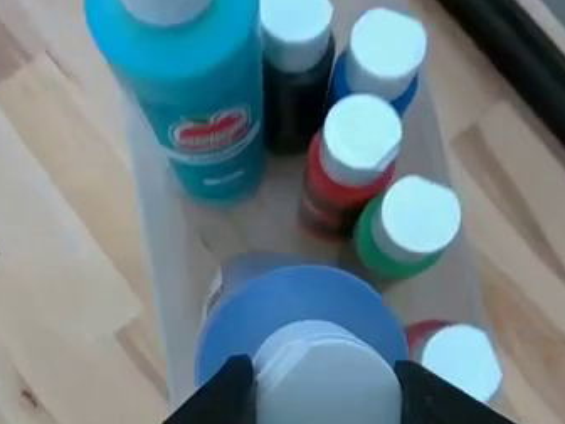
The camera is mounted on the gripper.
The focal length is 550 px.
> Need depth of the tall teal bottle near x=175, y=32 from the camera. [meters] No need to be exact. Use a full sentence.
Looking through the camera, the tall teal bottle near x=175, y=32 is about 0.15 m away.
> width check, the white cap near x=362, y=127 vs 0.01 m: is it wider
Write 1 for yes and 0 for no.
1
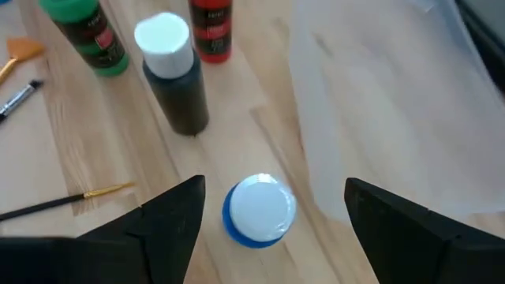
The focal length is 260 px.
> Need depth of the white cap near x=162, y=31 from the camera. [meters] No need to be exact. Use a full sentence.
Looking through the camera, the white cap near x=162, y=31 is about 0.12 m away.
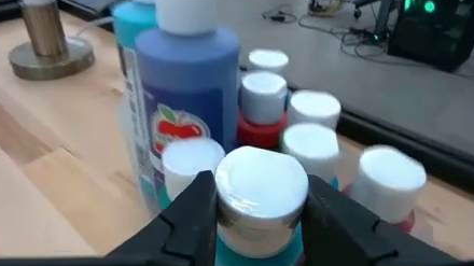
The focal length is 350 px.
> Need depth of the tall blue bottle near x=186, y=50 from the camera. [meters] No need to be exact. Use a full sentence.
Looking through the camera, the tall blue bottle near x=186, y=50 is about 0.15 m away.
